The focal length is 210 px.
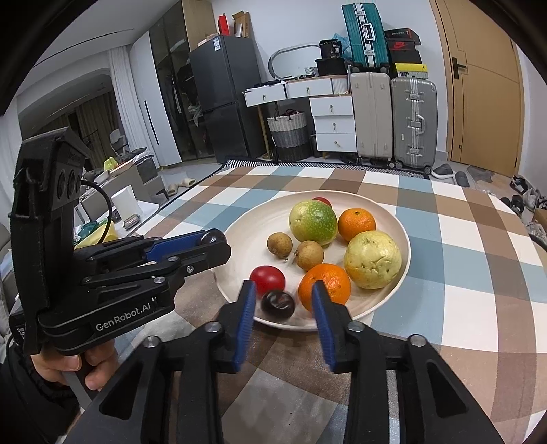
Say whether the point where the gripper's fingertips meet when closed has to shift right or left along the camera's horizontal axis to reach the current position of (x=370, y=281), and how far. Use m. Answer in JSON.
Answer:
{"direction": "right", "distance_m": 0.064}

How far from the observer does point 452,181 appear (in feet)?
3.69

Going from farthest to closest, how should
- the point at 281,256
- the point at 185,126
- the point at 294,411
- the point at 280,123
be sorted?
the point at 185,126 > the point at 280,123 > the point at 281,256 > the point at 294,411

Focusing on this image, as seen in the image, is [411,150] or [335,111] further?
[335,111]

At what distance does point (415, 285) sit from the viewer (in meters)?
0.17

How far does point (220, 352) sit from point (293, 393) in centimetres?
8.7

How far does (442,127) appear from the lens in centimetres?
132.3

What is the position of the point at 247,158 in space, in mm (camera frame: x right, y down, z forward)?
(-375, -823, 2097)

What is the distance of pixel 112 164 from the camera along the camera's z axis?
103.0 centimetres

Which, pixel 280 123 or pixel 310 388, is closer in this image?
pixel 310 388

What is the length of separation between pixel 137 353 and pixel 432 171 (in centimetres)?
176.1

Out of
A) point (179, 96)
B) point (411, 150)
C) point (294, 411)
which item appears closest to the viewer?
point (294, 411)

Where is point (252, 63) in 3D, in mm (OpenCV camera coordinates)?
(-325, -1834, 1648)

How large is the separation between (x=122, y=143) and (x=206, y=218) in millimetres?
4076

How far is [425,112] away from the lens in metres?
1.02

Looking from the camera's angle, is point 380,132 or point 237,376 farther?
point 380,132

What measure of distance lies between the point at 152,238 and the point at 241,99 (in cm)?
206.8

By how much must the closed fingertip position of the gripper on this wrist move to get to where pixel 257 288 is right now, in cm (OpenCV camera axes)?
(-2.2, 0.6, 4.1)

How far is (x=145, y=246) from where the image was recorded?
0.492 ft

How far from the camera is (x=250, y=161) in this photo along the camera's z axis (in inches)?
81.41

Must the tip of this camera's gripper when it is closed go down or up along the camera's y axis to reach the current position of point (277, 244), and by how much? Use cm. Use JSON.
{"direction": "up", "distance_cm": 2.8}

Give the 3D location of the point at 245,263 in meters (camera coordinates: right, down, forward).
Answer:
(-0.041, 0.030, 0.227)

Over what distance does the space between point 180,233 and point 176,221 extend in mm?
53

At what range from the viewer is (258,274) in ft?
0.57

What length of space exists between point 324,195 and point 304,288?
0.16 meters

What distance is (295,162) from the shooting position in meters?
1.82

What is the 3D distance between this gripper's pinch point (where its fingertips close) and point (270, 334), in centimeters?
5.4
